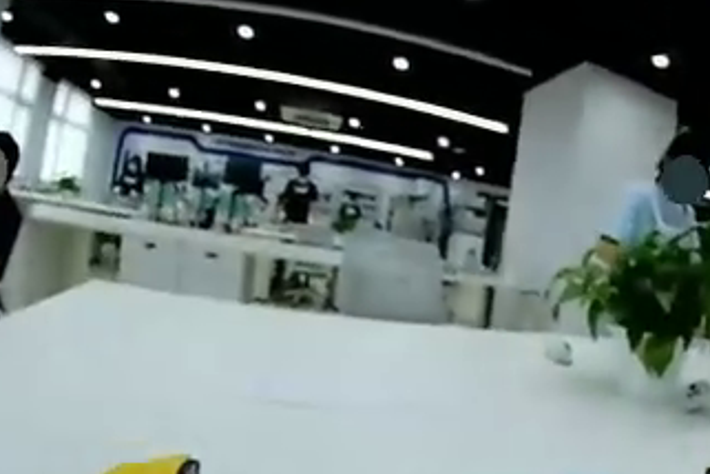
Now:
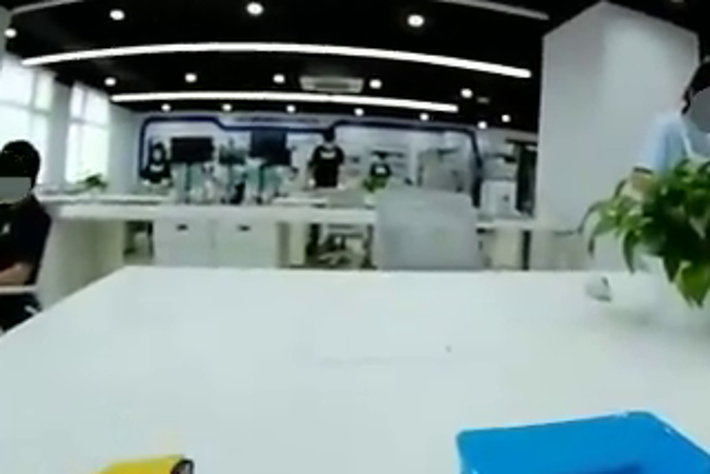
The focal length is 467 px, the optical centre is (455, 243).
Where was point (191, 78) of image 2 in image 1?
[174, 93]
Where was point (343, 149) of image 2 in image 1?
[316, 185]
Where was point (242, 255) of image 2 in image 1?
[207, 282]
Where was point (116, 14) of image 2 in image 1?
[110, 16]
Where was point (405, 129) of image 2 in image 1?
[379, 172]
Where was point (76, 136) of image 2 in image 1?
[55, 134]
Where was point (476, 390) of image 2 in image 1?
[434, 448]
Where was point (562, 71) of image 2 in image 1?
[540, 129]
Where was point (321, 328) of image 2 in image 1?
[282, 370]
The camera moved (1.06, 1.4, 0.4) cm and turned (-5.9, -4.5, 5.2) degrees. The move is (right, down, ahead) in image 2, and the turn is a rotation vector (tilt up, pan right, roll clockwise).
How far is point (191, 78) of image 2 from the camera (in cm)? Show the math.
In image 1: (174, 93)
Lens distortion: too large to triangulate
Depth by eye ≈ 502.2 cm
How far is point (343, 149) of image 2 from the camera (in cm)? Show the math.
In image 1: (316, 185)
Lens distortion: small
With the camera's turn undone = (316, 185) rotated by (5.9, 4.5, -5.2) degrees = (346, 148)
Disparity in x = 346 − 343 = 3 px, too small to triangulate
Depth by eye ≈ 511.3 cm
